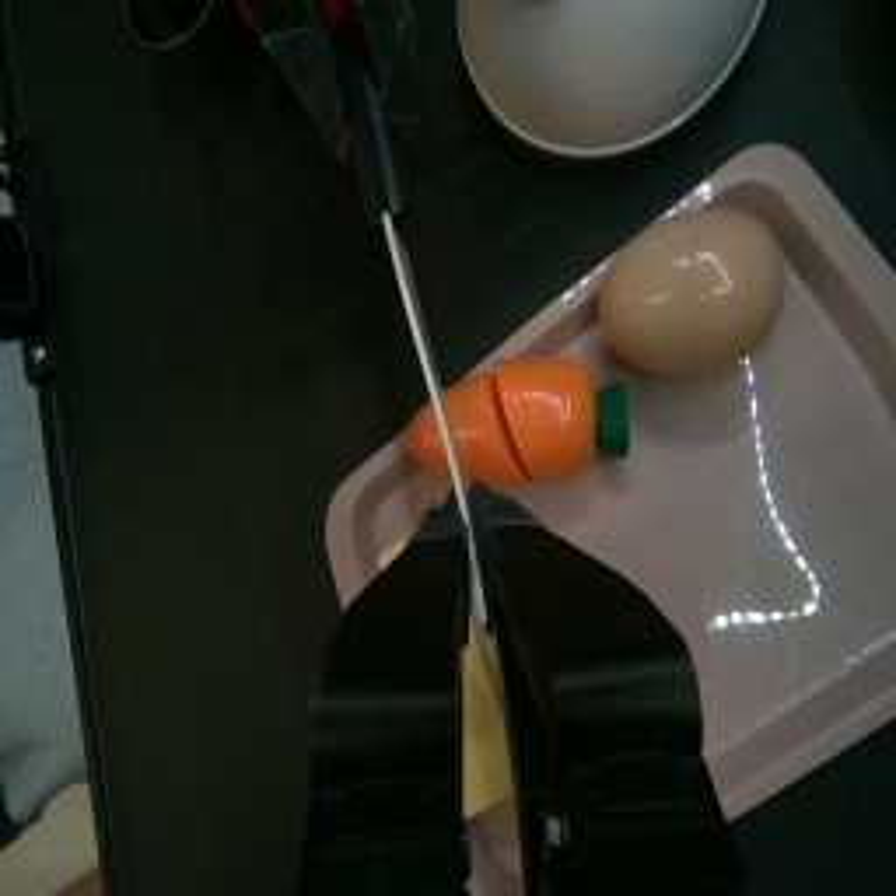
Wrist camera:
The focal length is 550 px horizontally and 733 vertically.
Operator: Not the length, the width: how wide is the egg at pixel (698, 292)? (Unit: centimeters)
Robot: My estimate is 6.6 cm.
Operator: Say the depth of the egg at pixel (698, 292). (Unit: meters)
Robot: Roughly 0.200 m from the viewpoint.
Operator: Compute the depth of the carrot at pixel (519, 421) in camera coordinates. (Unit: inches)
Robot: It's about 8.6 in away.
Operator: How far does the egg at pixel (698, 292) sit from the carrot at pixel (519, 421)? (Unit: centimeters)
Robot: Roughly 7.5 cm.
